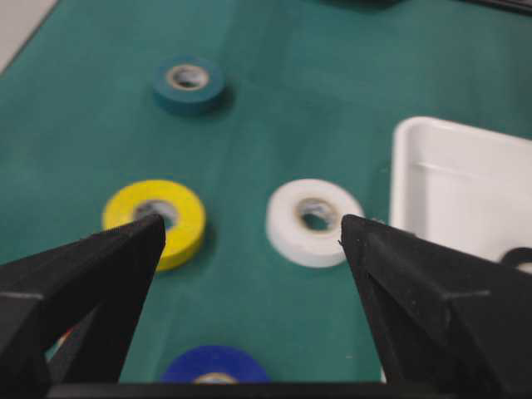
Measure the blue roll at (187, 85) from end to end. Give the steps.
Actual span ≈ 6.7 cm
Opposite edges: (153, 85), (224, 85)
Span in the image = 224 − 153 = 71 px
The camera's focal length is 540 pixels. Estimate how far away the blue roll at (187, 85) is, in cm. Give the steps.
Distance = focal length × actual span ÷ span in the image = 540 × 6.7 ÷ 71 = 51.0 cm
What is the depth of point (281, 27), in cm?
62.0
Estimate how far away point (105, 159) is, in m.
0.464
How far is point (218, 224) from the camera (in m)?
0.437
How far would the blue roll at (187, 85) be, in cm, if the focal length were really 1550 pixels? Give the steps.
Distance = focal length × actual span ÷ span in the image = 1550 × 6.7 ÷ 71 = 146.3 cm
